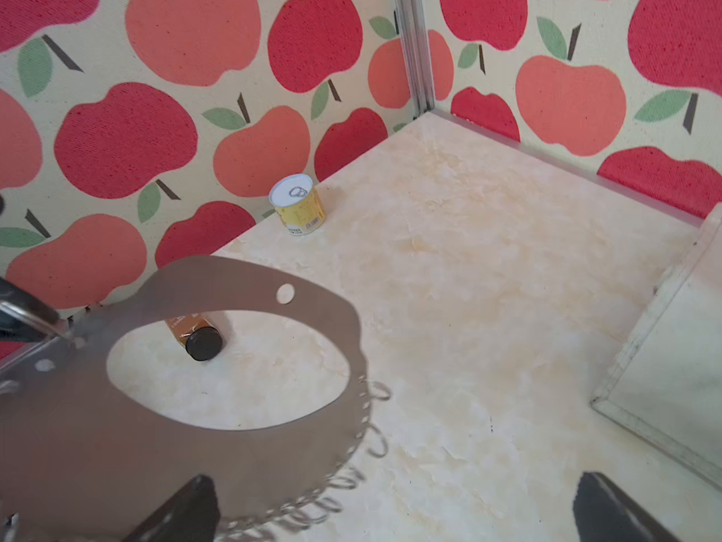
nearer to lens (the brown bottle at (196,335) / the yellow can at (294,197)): the brown bottle
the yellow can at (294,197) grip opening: 6.9 cm
